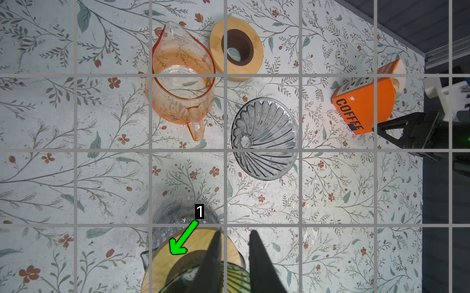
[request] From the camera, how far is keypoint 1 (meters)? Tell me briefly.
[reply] The z-distance from the camera to keypoint 1 is 0.162 m.
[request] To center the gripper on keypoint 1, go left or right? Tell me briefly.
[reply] Keypoint 1 lies to the gripper's left.
